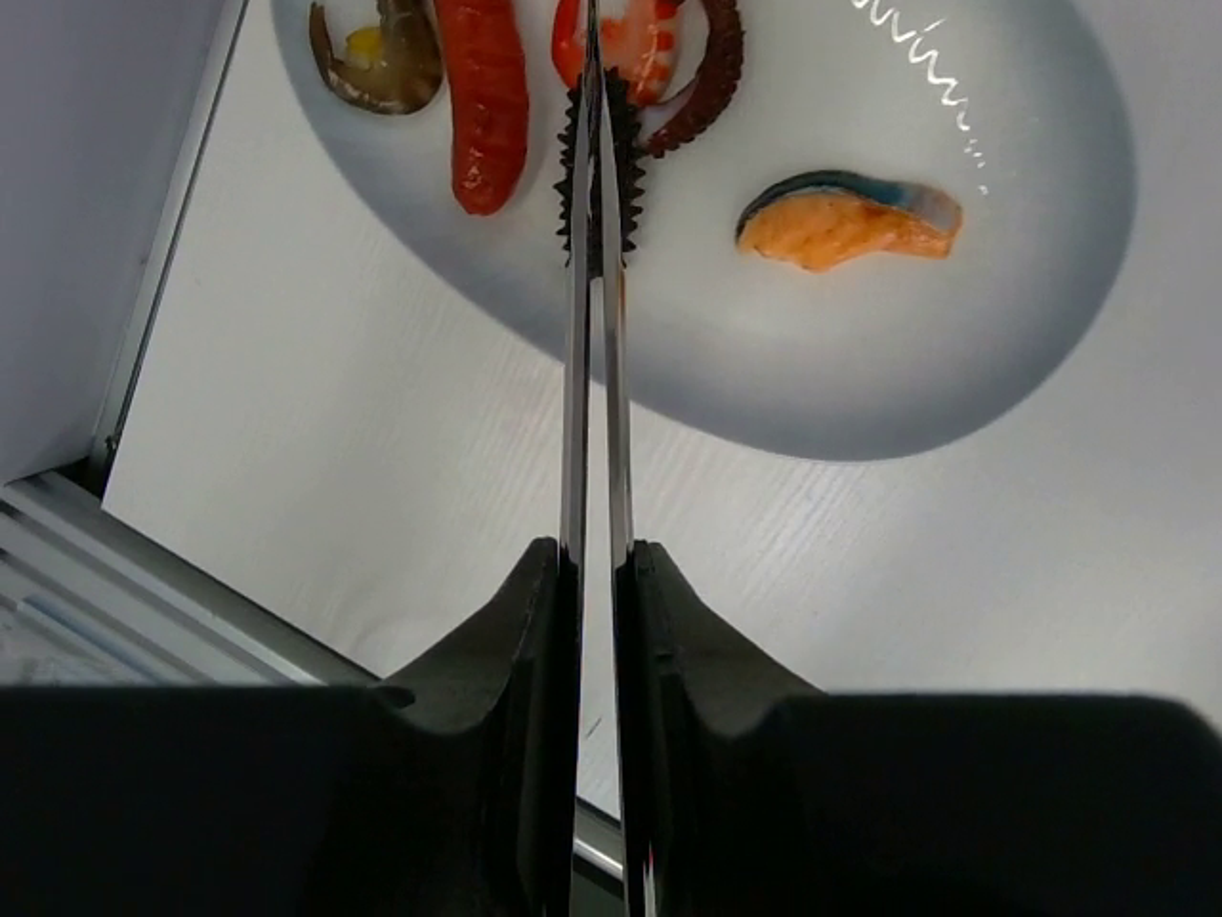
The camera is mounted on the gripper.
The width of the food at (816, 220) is 3.0 cm.
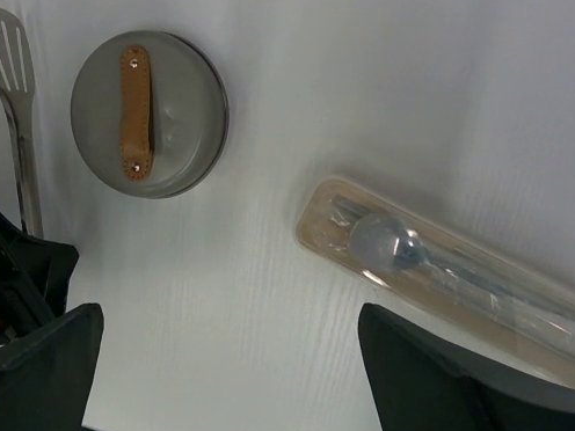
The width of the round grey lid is 10.6 cm.
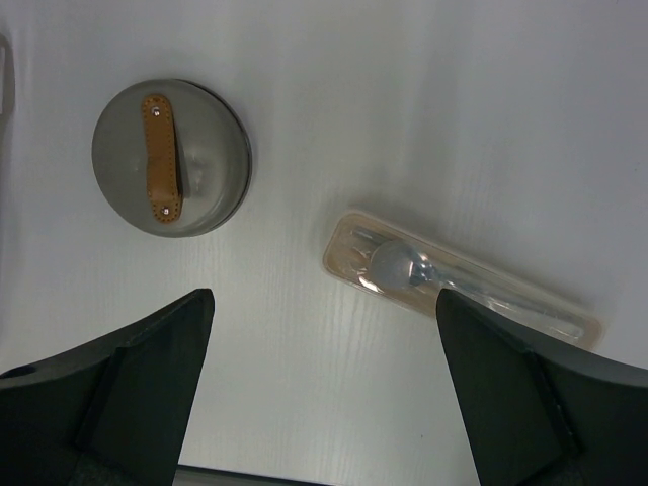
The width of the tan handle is 1.8 cm.
